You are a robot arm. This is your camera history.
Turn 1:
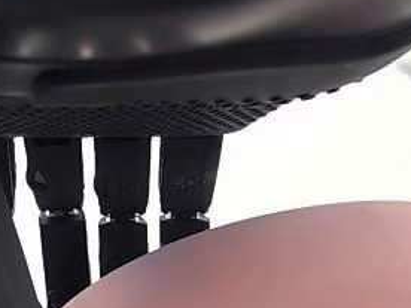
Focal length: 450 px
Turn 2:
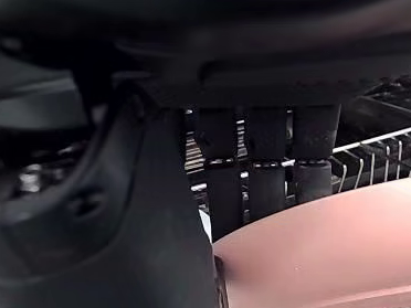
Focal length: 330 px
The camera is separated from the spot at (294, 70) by 6 cm.
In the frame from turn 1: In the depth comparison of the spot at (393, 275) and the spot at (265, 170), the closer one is the spot at (393, 275).
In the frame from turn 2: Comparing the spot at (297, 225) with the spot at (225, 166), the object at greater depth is the spot at (225, 166).
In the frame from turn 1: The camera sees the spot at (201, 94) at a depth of 6 cm.
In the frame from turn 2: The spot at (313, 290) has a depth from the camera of 11 cm.
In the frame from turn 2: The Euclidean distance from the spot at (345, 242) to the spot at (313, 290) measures 2 cm.
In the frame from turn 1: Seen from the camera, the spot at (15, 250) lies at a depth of 7 cm.
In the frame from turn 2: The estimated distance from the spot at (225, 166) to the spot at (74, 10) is 8 cm.
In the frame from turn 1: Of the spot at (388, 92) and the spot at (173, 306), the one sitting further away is the spot at (388, 92).
